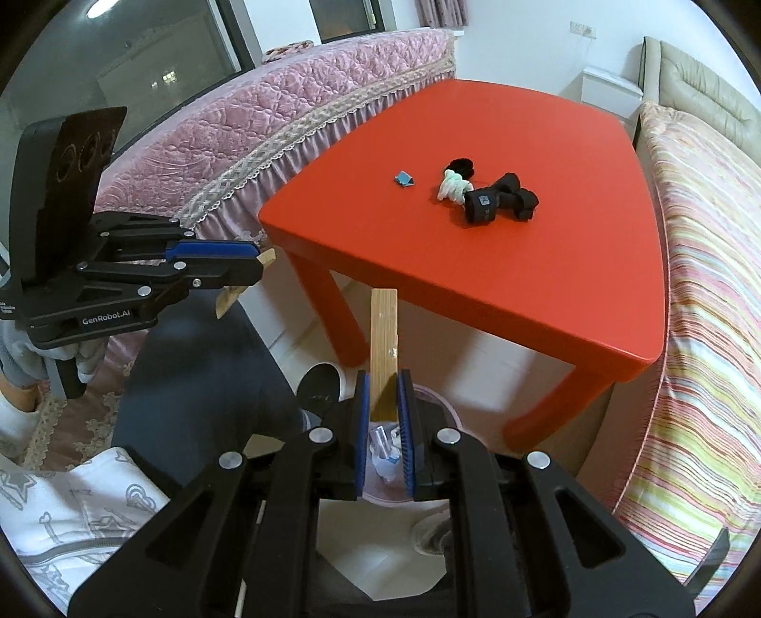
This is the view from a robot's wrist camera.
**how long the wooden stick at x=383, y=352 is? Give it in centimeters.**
My estimate is 6.1 centimeters.

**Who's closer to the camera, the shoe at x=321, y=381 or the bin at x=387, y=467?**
The nearer one is the bin.

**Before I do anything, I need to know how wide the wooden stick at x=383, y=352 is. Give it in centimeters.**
Maybe 1.3 centimeters.

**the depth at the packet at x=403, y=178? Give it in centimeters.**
About 35.1 centimeters from the camera.

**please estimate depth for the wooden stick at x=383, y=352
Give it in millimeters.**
The camera is 128 millimeters from the wooden stick at x=383, y=352.

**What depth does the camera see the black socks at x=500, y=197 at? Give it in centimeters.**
Depth: 26.9 centimeters.

